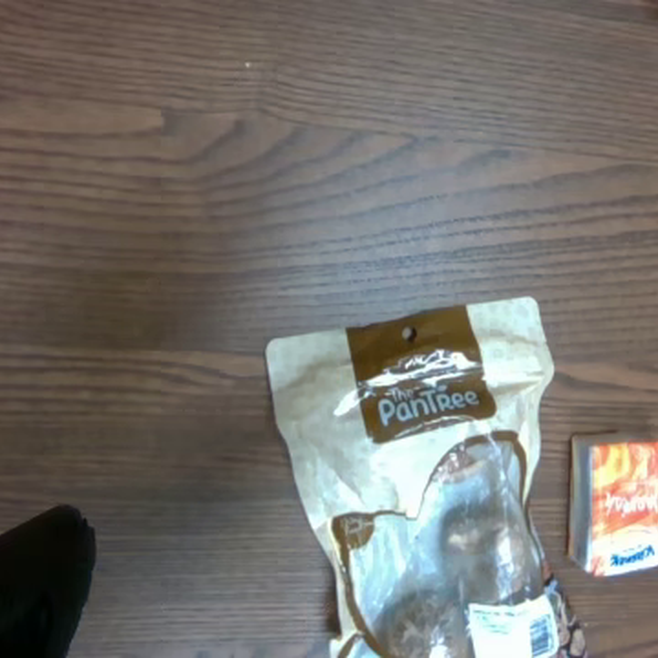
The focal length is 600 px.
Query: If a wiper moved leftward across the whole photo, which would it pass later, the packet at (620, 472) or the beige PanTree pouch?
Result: the beige PanTree pouch
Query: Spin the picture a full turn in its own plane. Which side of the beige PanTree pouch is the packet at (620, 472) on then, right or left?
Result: right
